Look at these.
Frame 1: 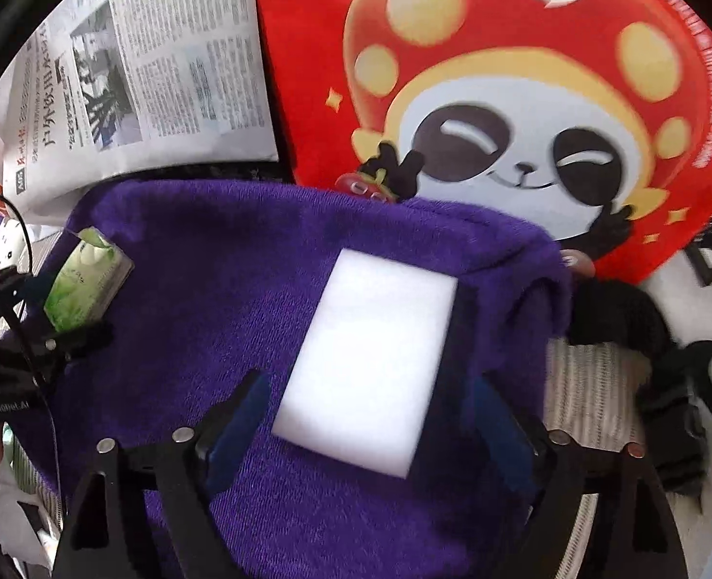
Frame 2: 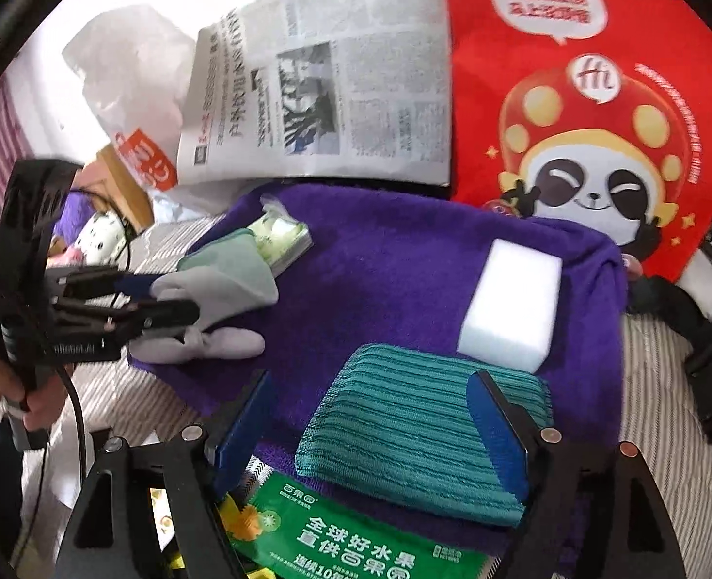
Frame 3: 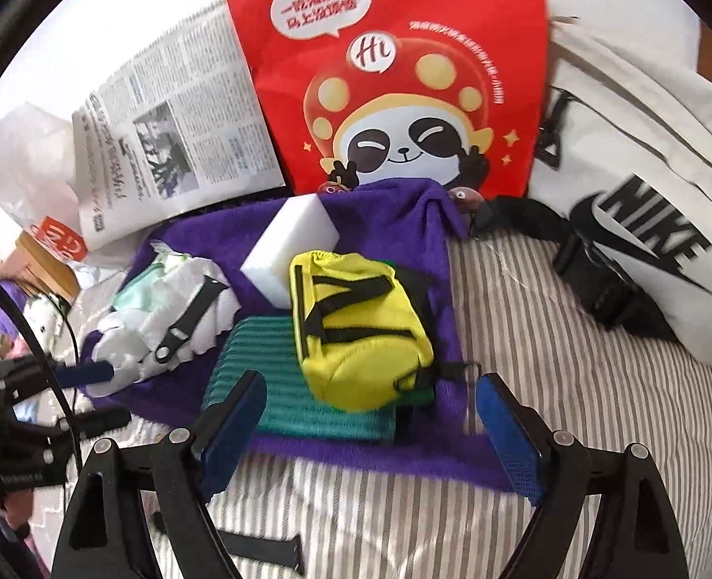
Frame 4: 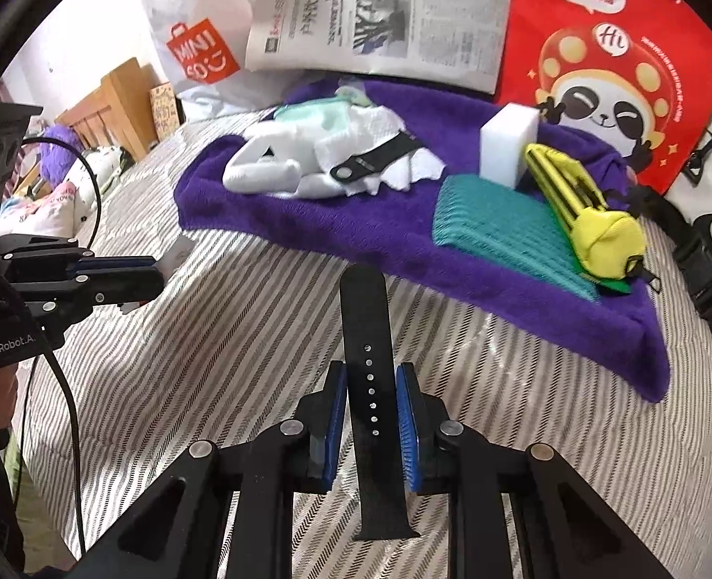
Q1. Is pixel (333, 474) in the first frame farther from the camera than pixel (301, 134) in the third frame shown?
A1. Nope

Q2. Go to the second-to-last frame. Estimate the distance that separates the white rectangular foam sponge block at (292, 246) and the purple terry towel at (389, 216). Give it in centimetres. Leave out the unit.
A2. 9.3

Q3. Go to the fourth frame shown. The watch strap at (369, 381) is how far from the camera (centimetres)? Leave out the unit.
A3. 11.9

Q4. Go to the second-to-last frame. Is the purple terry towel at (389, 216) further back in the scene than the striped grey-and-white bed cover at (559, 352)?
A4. Yep

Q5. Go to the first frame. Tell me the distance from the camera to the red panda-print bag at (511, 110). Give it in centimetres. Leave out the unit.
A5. 8.2

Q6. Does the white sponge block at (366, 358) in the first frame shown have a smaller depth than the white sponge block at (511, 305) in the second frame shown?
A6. Yep

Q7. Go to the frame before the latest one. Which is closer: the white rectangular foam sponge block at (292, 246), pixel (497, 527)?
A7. pixel (497, 527)

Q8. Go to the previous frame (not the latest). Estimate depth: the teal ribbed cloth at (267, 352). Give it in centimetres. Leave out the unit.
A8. 18.1

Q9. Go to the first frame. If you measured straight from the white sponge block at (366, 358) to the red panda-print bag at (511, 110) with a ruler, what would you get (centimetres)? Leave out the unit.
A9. 10.5

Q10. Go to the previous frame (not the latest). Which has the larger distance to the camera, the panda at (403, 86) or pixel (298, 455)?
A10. panda at (403, 86)

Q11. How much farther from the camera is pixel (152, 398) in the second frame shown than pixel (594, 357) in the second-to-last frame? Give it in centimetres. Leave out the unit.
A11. 2.7

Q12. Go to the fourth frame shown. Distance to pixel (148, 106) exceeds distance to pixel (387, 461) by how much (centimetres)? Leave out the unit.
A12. 46.1

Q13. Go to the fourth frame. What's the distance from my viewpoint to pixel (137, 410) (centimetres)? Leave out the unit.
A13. 14.8

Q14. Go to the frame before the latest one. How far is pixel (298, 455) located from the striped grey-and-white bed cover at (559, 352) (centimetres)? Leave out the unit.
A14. 18.3

